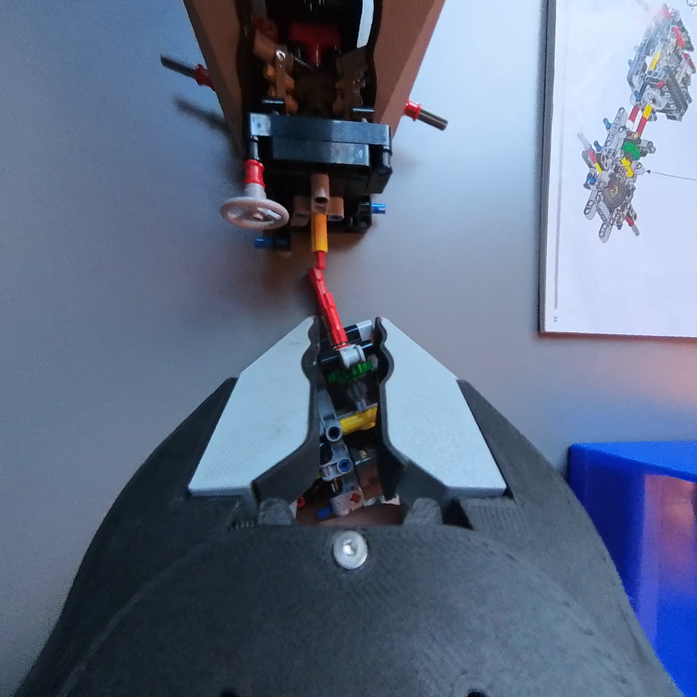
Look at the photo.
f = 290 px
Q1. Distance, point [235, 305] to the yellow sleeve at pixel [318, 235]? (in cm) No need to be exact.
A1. 5

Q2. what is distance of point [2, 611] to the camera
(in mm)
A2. 130

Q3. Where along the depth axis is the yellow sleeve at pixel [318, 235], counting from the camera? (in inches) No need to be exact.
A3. 5

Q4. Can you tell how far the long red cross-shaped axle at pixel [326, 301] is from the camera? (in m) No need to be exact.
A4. 0.14

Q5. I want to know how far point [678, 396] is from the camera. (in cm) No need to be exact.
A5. 20

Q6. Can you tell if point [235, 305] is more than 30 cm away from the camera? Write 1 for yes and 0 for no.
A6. 0

